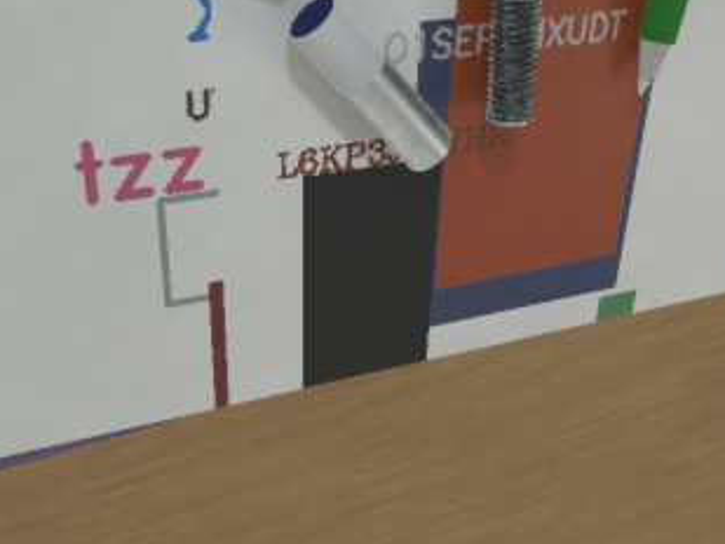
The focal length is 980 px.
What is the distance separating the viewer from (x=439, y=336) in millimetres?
386

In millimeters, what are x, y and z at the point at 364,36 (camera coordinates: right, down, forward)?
(1, -71, 298)

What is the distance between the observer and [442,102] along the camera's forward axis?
338 millimetres

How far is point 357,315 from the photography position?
14.32 inches

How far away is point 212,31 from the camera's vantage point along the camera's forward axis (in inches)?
11.52

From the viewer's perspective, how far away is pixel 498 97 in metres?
0.329

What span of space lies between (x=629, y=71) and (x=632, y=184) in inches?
1.88

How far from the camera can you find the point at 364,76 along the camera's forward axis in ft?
0.984

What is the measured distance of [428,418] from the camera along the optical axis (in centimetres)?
166.5

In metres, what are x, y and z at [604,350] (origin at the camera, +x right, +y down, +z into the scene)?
(0.436, 0.142, 1.773)

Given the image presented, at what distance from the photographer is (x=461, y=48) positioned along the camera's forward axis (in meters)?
0.331

